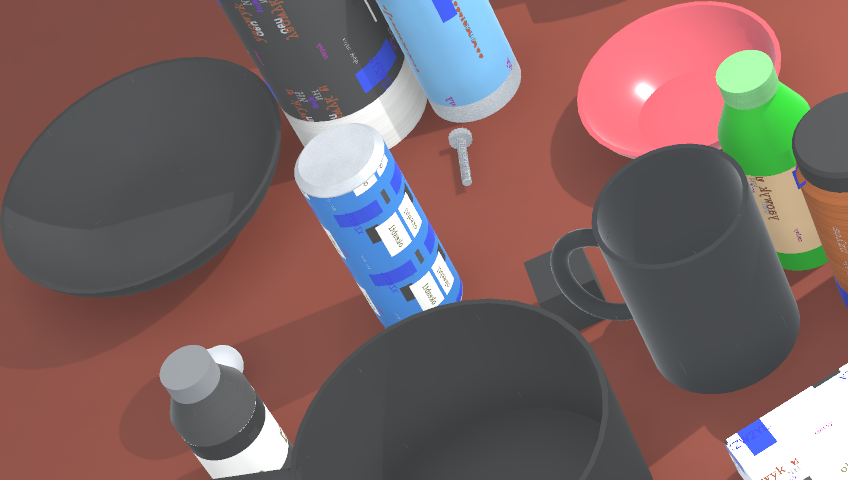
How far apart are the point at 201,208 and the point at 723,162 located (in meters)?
0.40

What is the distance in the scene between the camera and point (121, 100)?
153.4 centimetres

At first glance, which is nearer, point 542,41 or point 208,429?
point 208,429

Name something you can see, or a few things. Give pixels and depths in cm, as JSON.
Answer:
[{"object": "bottle", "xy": [222, 416], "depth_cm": 125.9}]

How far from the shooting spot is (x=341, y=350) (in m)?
1.36

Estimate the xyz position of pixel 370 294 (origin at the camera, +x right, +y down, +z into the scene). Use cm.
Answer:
(-3.0, 3.1, 132.5)

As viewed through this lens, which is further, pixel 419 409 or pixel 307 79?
pixel 307 79

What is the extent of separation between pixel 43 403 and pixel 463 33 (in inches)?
13.43

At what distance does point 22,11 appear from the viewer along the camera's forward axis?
1694 millimetres

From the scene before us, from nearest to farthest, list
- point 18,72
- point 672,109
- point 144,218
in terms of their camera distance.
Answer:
point 672,109 → point 144,218 → point 18,72

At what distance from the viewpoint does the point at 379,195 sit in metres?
1.27

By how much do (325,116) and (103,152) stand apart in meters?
0.18

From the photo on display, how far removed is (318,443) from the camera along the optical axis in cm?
121.7

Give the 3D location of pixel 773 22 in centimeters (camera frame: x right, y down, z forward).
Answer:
(21.1, -13.1, 140.8)

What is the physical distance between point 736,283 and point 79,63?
0.61m

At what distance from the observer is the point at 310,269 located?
1416 millimetres

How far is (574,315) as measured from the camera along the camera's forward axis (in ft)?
4.26

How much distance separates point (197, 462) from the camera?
1.35m
